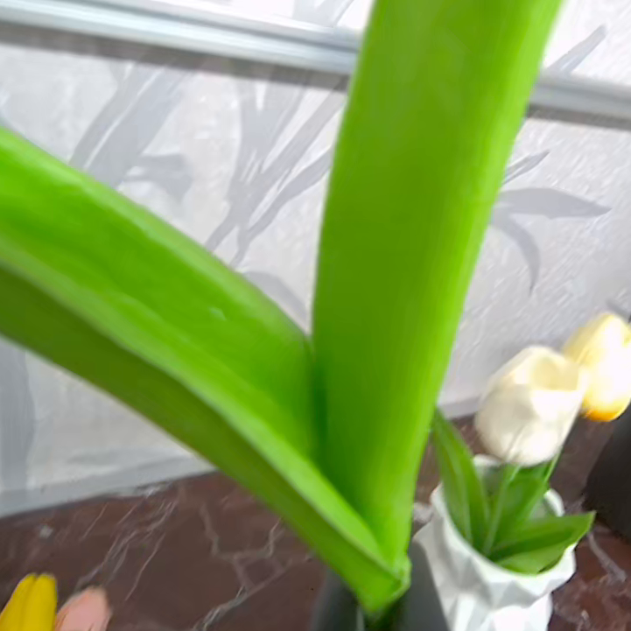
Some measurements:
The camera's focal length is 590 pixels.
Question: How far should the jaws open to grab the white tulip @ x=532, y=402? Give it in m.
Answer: 0.031

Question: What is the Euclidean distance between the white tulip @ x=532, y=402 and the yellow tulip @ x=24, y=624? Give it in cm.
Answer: 36.2

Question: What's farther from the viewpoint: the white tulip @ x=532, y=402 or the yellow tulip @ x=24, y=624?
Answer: yellow tulip

